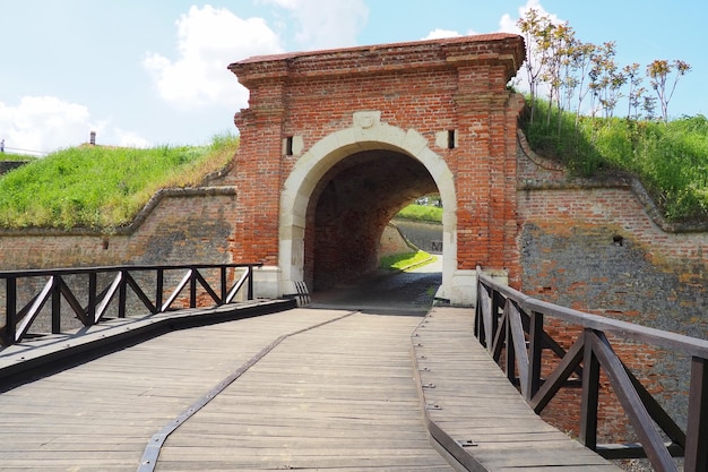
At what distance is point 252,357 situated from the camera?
18.5 feet

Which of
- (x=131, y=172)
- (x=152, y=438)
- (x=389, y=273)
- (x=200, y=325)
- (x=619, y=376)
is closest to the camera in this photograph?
(x=619, y=376)

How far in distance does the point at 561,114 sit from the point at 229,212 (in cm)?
697

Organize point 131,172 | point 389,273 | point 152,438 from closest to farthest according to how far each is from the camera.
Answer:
point 152,438 < point 131,172 < point 389,273

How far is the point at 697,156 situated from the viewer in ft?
33.6

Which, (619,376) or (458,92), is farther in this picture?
(458,92)

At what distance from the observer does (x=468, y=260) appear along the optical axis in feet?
31.1

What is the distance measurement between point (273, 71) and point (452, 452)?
9.12m

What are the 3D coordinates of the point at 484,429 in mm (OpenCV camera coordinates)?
(731, 1083, 3162)

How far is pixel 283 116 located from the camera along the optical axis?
10.8 metres

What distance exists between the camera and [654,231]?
8844 millimetres

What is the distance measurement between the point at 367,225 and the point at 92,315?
10903mm

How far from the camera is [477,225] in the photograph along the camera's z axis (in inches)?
374

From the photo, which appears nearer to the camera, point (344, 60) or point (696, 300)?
point (696, 300)

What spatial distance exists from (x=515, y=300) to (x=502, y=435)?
160 centimetres

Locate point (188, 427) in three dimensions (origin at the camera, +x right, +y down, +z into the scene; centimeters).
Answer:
(-102, 118, 349)

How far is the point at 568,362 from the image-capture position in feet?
10.4

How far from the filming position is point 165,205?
11.7m

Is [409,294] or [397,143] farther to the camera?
[409,294]

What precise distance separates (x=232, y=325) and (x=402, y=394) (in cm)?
410

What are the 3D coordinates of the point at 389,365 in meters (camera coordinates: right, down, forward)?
(0.34, 1.24, 5.42)

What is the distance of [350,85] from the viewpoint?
10531 millimetres

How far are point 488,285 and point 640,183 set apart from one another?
4322mm
